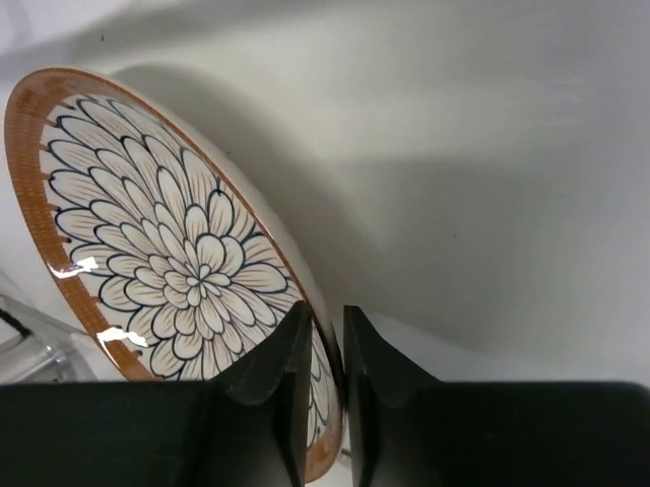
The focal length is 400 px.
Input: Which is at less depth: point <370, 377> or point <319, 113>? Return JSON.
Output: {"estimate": "point <370, 377>"}
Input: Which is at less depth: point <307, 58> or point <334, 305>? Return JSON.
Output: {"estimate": "point <307, 58>"}
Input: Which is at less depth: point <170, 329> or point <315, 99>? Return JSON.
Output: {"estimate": "point <315, 99>"}
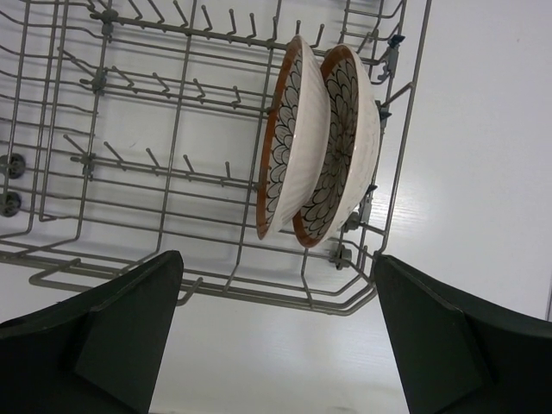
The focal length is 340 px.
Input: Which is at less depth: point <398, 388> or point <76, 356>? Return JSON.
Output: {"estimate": "point <76, 356>"}
